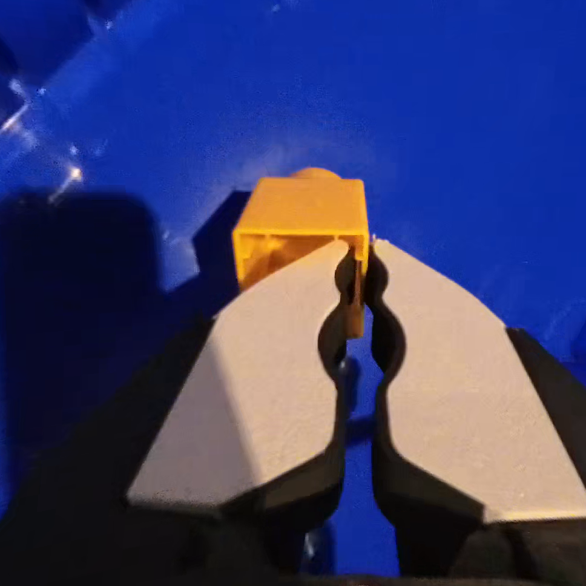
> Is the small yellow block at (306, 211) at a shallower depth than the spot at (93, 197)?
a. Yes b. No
a. Yes
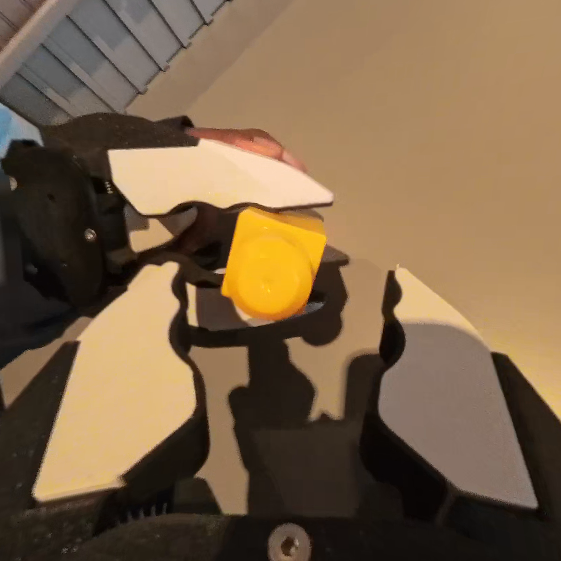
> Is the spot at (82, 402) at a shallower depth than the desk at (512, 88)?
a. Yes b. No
a. Yes
